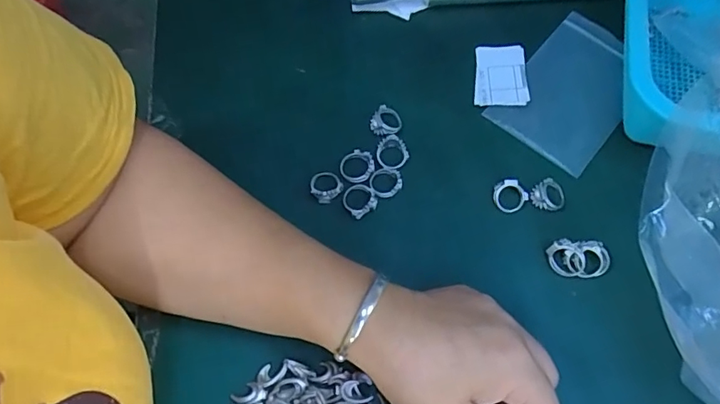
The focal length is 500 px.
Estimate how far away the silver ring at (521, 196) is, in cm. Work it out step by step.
Endpoints: (492, 196), (529, 196)
Physical size ~ 2.4 cm
Apparent size = 529 - 492 = 37 px
Depth = focal length * physical size / apparent size = 500 * 2.4 / 37 = 32.4 cm
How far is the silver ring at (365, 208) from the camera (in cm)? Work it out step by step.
Endpoints: (350, 187), (367, 213)
Physical size ~ 2.1 cm
Apparent size = sqrt((367 - 350)**2 + (213 - 187)**2) = 31 px
Depth = focal length * physical size / apparent size = 500 * 2.1 / 31 = 33.9 cm
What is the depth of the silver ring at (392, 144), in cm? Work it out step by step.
Endpoints: (392, 134), (392, 169)
Physical size ~ 2.5 cm
Apparent size = 169 - 134 = 35 px
Depth = focal length * physical size / apparent size = 500 * 2.5 / 35 = 35.7 cm
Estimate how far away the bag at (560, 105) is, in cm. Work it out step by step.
Endpoints: (613, 34), (528, 147)
Physical size ~ 10.6 cm
Apparent size = sqrt((613 - 528)**2 + (147 - 34)**2) = 141 px
Depth = focal length * physical size / apparent size = 500 * 10.6 / 141 = 37.6 cm
